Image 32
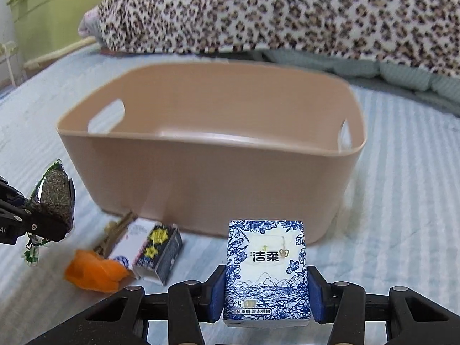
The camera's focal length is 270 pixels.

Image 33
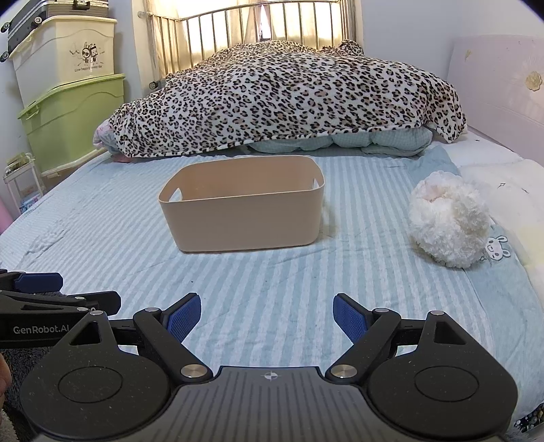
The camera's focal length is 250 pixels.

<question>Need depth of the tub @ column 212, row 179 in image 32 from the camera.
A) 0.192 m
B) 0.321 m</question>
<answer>A</answer>
